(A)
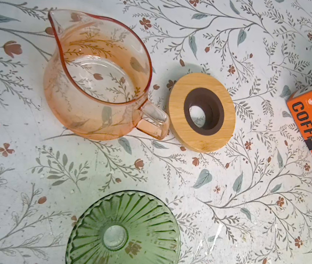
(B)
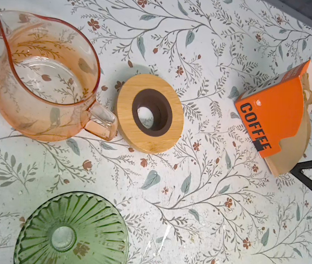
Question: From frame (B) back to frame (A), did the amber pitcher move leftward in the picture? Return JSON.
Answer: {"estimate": "no"}

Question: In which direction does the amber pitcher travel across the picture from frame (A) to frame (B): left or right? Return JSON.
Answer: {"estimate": "left"}

